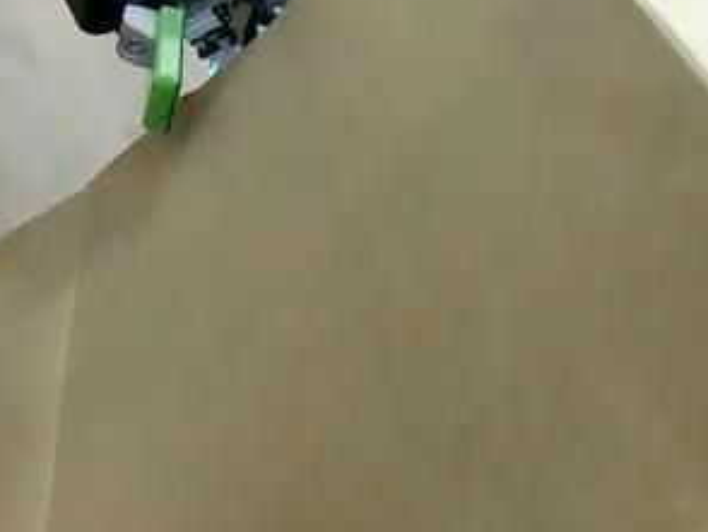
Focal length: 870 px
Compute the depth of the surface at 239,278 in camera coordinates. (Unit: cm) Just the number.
19.2

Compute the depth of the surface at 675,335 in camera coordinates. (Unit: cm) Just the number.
10.4

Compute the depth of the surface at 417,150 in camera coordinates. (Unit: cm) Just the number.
16.5

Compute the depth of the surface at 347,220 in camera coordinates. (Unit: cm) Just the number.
17.1

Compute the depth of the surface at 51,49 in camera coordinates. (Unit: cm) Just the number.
51.1

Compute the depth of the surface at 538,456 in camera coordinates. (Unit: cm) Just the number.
11.0

